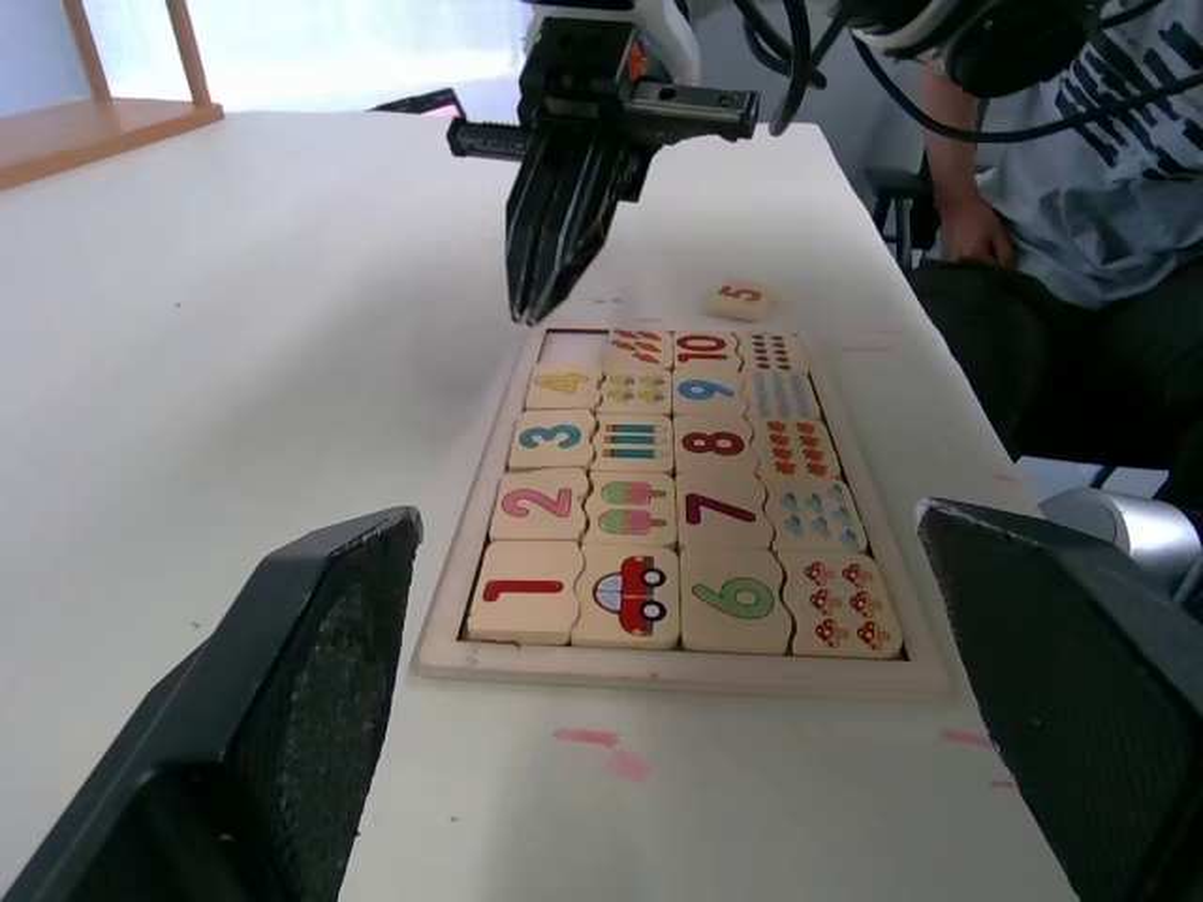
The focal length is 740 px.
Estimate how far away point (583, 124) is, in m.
0.25
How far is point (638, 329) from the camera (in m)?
0.35
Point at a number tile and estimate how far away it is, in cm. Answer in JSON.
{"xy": [628, 596], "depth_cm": 19.9}
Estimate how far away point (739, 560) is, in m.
0.21
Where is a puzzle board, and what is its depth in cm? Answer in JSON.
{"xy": [673, 527], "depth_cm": 22.2}
